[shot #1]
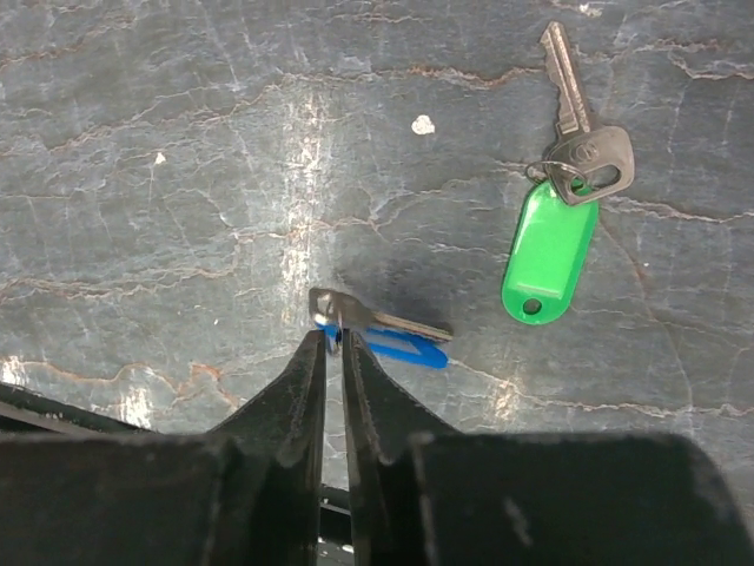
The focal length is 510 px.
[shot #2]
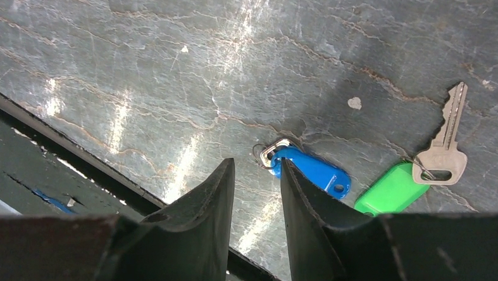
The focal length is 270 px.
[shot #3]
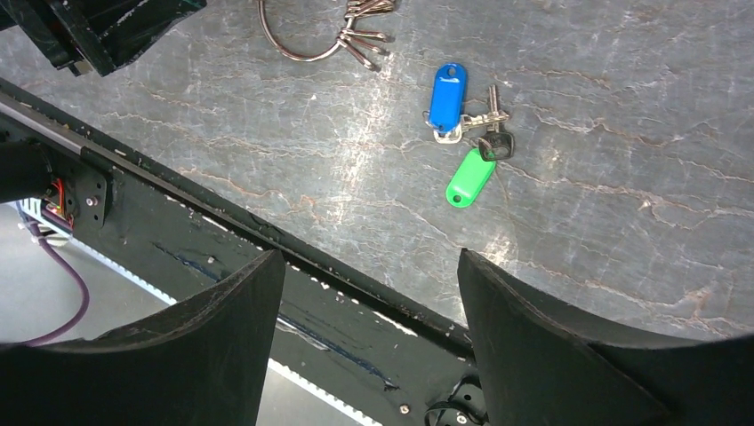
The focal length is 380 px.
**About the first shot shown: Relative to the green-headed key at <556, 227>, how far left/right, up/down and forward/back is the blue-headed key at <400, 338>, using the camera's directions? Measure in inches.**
left 1.8, down 1.5, forward 1.0

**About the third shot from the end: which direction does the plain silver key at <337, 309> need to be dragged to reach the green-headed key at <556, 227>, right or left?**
right

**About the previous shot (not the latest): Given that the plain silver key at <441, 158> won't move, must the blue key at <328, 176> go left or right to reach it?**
right

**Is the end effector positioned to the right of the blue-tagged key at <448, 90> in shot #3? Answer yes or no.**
no

